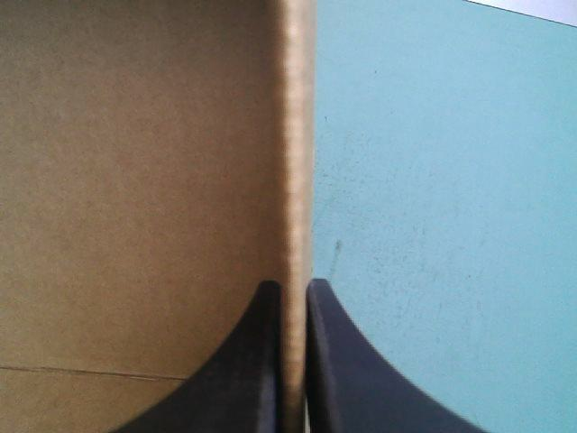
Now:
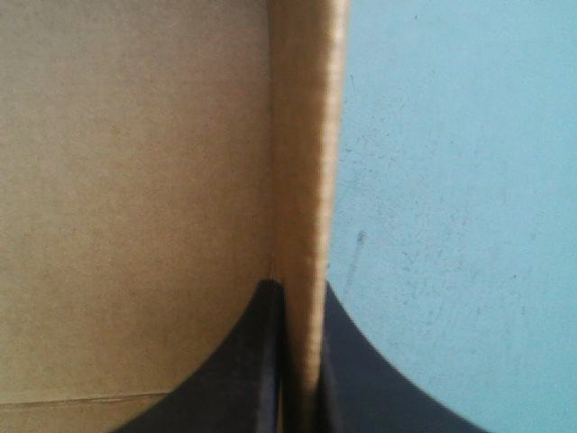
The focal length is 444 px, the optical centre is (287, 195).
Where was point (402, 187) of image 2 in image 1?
[371, 204]
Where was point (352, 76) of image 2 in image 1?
[326, 117]
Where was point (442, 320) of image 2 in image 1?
[409, 314]
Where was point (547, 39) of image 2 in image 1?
[483, 86]
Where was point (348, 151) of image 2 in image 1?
[325, 175]
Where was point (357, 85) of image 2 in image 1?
[330, 124]
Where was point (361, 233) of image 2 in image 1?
[338, 242]
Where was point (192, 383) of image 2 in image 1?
on the gripper
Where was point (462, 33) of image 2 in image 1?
[413, 83]
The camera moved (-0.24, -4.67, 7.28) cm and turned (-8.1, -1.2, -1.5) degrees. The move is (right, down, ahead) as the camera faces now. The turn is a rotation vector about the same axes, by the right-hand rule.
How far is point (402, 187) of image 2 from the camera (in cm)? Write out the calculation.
In image 1: (371, 204)
Lens distortion: small
Corrected for the turn = (371, 204) rotated by (8.1, 1.2, 1.5) degrees = (382, 143)
Parallax in y = 143 - 187 = -44 px
Pixels from centre = 143 - 195 = -52 px
Depth = (focal length × move down - pixels from centre × move ahead) / parallax = (444 × (-4.67) - (-52) × 7.28) / (-44) = (-2073.48 - (-378.56)) / (-44) = -1694.92 / (-44) = 38.5 cm
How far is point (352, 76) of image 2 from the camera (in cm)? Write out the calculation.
In image 1: (326, 117)
Lens distortion: small
Corrected for the turn = (326, 117) rotated by (8.1, 1.2, 1.5) degrees = (340, 51)
Parallax in y = 51 - 76 = -25 px
Pixels from centre = 51 - 195 = -144 px
Depth = (focal length × move down - pixels from centre × move ahead) / parallax = (444 × (-4.67) - (-144) × 7.28) / (-25) = (-2073.48 - (-1048.32)) / (-25) = -1025.16 / (-25) = 41.0 cm
